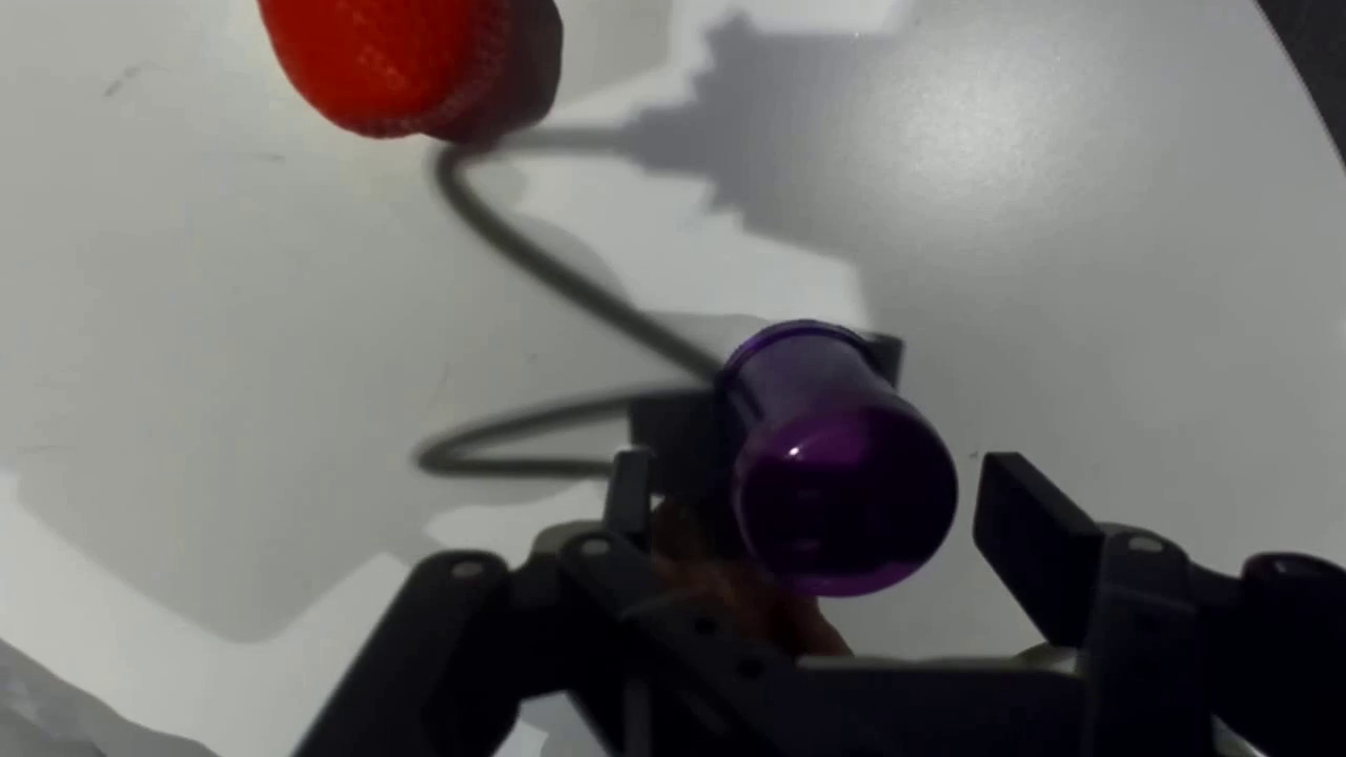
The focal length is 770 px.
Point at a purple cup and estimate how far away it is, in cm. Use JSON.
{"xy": [841, 493], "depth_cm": 15.5}
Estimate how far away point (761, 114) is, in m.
0.18
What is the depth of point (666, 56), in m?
0.18
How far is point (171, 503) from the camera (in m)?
0.21
